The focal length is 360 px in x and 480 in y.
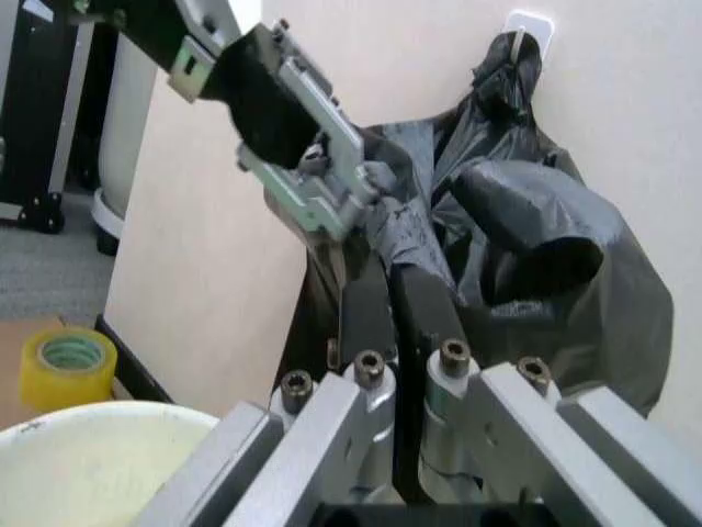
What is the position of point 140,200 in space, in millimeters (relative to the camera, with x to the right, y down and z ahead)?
(-404, -97, 693)

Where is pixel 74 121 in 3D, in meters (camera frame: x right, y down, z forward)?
(-0.740, -0.294, 0.954)

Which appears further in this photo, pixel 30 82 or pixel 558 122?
pixel 30 82

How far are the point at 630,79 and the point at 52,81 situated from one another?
1.182m

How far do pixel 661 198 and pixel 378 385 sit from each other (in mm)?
397

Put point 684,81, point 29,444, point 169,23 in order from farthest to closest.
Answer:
point 684,81, point 29,444, point 169,23

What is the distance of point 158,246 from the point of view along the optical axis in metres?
0.669

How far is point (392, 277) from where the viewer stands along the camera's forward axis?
129 millimetres

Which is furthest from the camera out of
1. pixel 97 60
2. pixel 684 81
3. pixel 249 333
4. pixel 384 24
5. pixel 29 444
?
pixel 97 60

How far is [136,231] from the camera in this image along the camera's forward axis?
700 millimetres

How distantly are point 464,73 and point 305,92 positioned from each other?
13.25 inches

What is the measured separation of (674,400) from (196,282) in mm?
647

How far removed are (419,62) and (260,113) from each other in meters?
0.355

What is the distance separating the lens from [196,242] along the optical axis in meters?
0.622

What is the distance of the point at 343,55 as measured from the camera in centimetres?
49.5

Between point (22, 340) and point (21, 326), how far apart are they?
0.037 meters

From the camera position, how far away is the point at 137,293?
697 mm

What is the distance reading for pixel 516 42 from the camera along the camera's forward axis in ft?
1.203

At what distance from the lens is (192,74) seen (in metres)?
0.148

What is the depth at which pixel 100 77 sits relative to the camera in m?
1.105

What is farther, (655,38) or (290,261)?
(290,261)

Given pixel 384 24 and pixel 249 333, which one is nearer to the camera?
pixel 384 24

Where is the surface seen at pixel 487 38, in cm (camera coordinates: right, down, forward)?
(16.4, -19.8, 41.1)
